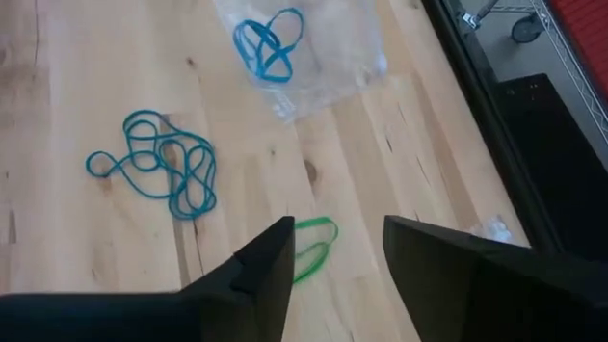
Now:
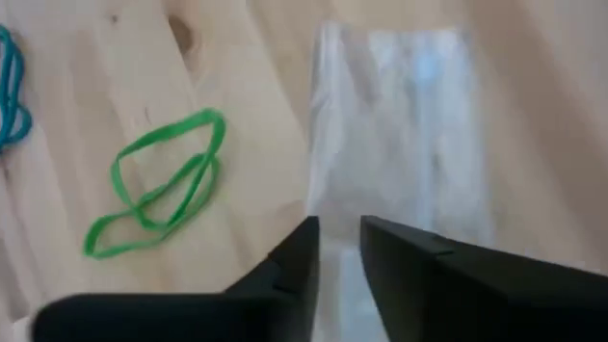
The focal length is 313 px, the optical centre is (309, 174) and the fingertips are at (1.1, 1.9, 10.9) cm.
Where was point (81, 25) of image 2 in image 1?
[253, 151]
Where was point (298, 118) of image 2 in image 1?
[370, 231]
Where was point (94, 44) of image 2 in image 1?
[260, 165]
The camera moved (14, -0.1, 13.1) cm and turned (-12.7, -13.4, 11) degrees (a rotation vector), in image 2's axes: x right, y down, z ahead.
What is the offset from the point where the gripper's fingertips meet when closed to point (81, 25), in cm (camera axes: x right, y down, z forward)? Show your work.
Same point in image 1: (253, 151)
Lens distortion: small
Corrected for the turn = (253, 151) rotated by (12.7, 13.4, -11) degrees = (316, 84)
Parallax in x = 316 - 81 = 235 px
Pixels from centre = 316 - 309 = 7 px
Depth = (focal length * move right - pixels from centre * move ahead) / parallax = (313 * 14 - 7 * 13.1) / 235 = (4382 - 91.7) / 235 = 4290.3 / 235 = 18.3 cm
Right of the camera ~ -13.5 cm
Down from the camera ~ -8.8 cm
From the fingertips = (right, down, depth) - fingertips = (-13.5, -8.8, 18.3) - (1.1, 1.9, 10.9) = (-14.6, -10.7, 7.4) cm
If I closed now, would that point be between the fingertips? no
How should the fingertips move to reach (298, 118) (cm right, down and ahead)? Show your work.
Same point in image 1: (370, 231)
Lens distortion: small
Corrected for the turn = (370, 231) rotated by (12.7, 13.4, -11) degrees = (454, 142)
Parallax in x = 454 - 298 = 156 px
Pixels from centre = 454 - 309 = 145 px
Depth = (focal length * move right - pixels from centre * move ahead) / parallax = (313 * 14 - 145 * 13.1) / 156 = (4382 - 1899.5) / 156 = 2482.5 / 156 = 15.9 cm
Right of the camera = (x - centre x) * depth / focal length = (298 - 309) * 15.9 / 313 = -0.6 cm
Down from the camera = (y - centre y) * depth / focal length = (118 - 174) * 15.9 / 313 = -2.8 cm
From the fingertips = (right, down, depth) - fingertips = (-0.6, -2.8, 15.9) - (1.1, 1.9, 10.9) = (-1.7, -4.7, 5.0) cm
If I closed now, would that point be between the fingertips? no
